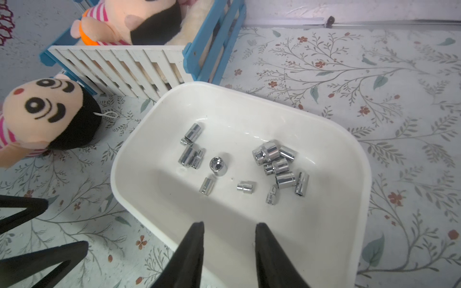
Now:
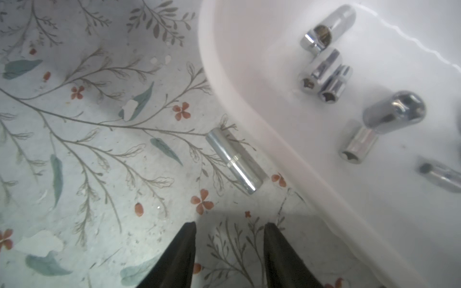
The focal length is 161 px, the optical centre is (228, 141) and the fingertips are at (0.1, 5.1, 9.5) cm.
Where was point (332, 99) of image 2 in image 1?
[195, 168]
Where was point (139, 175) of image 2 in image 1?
[109, 239]
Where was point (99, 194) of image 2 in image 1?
[89, 257]
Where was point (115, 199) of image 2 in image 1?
[98, 257]
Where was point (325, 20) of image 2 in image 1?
[186, 133]
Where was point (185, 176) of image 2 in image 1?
[132, 231]
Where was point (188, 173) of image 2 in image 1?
[133, 229]
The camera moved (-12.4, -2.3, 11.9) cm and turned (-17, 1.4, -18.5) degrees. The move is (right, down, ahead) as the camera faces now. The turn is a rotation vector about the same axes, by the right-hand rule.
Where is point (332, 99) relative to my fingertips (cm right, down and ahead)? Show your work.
Match in image 1: (195, 168)
Lens distortion: small
Without the rotation = (195, 168) rotated by (17, -1.4, 18.5) degrees = (192, 108)
Shift in x = 192 - 332 = -140 px
Pixels from centre = 192 - 228 = -36 px
Depth = (focal length × move right - pixels from centre × move ahead) / shift = (161 × (-12.4) - (-36) × 11.9) / (-140) = (-1996.4 - (-428.4)) / (-140) = -1568 / (-140) = 11.2 cm
Right of the camera ≈ 7.3 cm
Down from the camera ≈ -2.7 cm
From the fingertips = (right, down, depth) - fingertips = (7.3, -2.7, 11.2) - (0.1, 5.1, 9.5) = (7.2, -7.8, 1.7) cm
Between the fingers? no
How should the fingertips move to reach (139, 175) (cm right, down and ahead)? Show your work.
Match in image 1: (109, 239)
Lens distortion: small
Without the rotation = (109, 239) rotated by (17, -1.4, 18.5) degrees = (98, 146)
Shift in x = 98 - 139 = -41 px
Pixels from centre = 98 - 228 = -130 px
Depth = (focal length × move right - pixels from centre × move ahead) / shift = (161 × (-12.4) - (-130) × 11.9) / (-41) = (-1996.4 - (-1547)) / (-41) = -449.4 / (-41) = 11.0 cm
Right of the camera = (x - centre x) × depth / focal length = (139 - 228) × 11.0 / 161 = -6.1 cm
Down from the camera = (y - centre y) × depth / focal length = (175 - 141) × 11.0 / 161 = 2.3 cm
From the fingertips = (right, down, depth) - fingertips = (-6.1, 2.3, 11.0) - (0.1, 5.1, 9.5) = (-6.2, -2.8, 1.5) cm
Between the fingers? no
